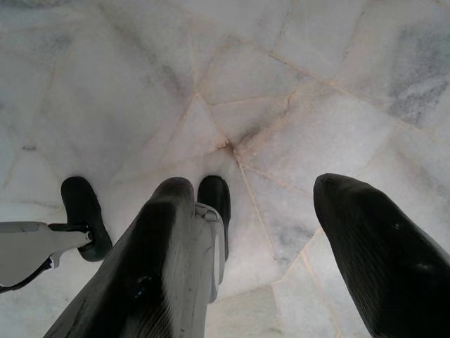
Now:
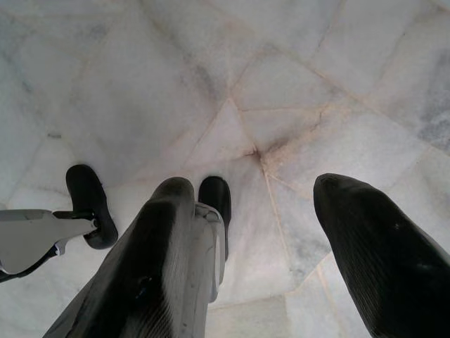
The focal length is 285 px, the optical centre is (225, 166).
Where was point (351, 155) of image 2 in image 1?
[323, 138]
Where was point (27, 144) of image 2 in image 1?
[3, 158]
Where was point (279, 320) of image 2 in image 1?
[269, 310]
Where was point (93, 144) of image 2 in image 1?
[68, 152]
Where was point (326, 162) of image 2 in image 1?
[299, 147]
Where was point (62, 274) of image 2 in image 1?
[50, 284]
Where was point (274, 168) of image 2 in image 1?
[248, 159]
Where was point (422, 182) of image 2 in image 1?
[397, 157]
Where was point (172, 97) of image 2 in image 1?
[141, 98]
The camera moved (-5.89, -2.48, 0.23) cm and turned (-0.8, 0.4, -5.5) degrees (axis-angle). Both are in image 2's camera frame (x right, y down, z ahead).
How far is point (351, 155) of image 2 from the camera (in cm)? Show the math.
In image 1: (323, 138)
Lens distortion: small
Without the rotation = (323, 138) rotated by (0.8, -0.4, 5.5) degrees = (323, 143)
Shift in x = 323 - 351 = -28 px
Pixels from centre = 323 - 225 = 98 px
Depth = (focal length · move right - pixels from centre · move ahead) / shift = (285 · (-5.89) - 98 · 0.23) / (-28) = (-1678.65 - 22.54) / (-28) = -1701.19 / (-28) = 60.8 cm
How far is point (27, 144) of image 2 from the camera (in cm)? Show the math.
In image 1: (3, 158)
Lens distortion: small
Without the rotation = (3, 158) rotated by (0.8, -0.4, 5.5) degrees = (2, 132)
Shift in x = 2 - 27 = -25 px
Pixels from centre = 2 - 225 = -223 px
Depth = (focal length · move right - pixels from centre · move ahead) / shift = (285 · (-5.89) - (-223) · 0.23) / (-25) = (-1678.65 - (-51.29)) / (-25) = -1627.36 / (-25) = 65.1 cm
